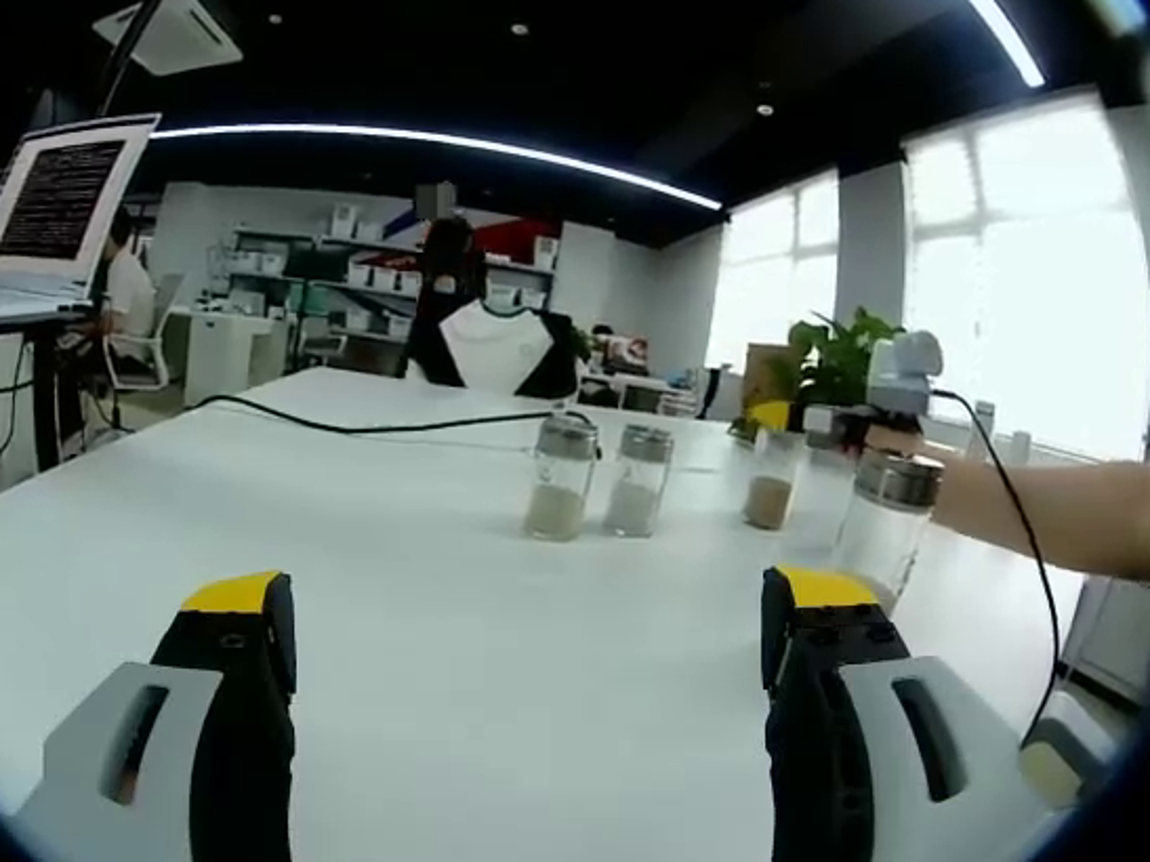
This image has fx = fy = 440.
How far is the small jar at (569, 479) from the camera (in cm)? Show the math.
Real size: about 4.0 cm
Endpoints: (537, 473), (588, 483)
Size in the image = sqrt((588 - 537)^2 + (483 - 473)^2) = 52 px
Depth = focal length * real size / size in the image = 440 * 4.0 / 52 = 33.8 cm
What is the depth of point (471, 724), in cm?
13.6
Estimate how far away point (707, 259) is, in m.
4.215
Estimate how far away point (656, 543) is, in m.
0.347
